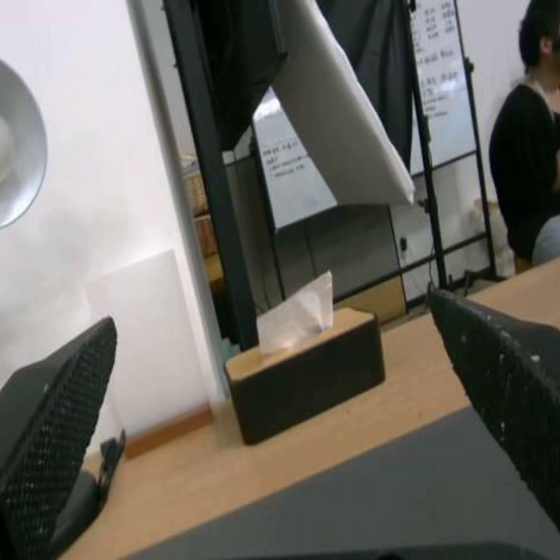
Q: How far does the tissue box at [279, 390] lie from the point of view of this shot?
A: around 523 millimeters
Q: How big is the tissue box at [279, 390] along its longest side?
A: around 220 millimeters
